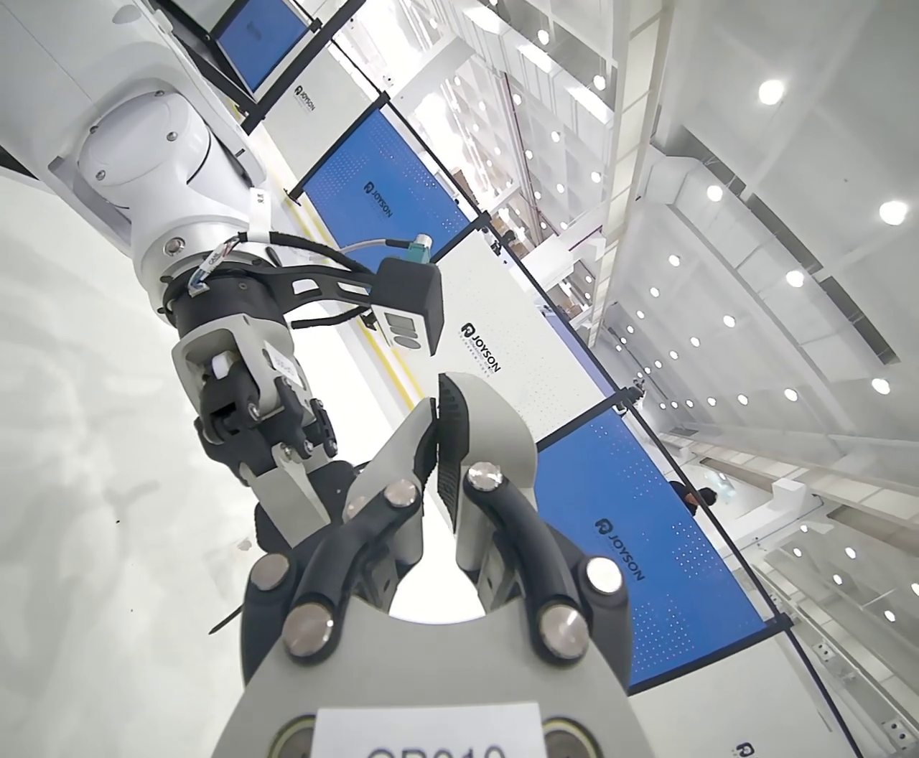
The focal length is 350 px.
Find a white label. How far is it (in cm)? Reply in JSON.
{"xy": [470, 730], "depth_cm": 4.5}
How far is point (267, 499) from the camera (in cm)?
15.5
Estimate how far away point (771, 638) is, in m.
1.59
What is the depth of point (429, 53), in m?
4.17
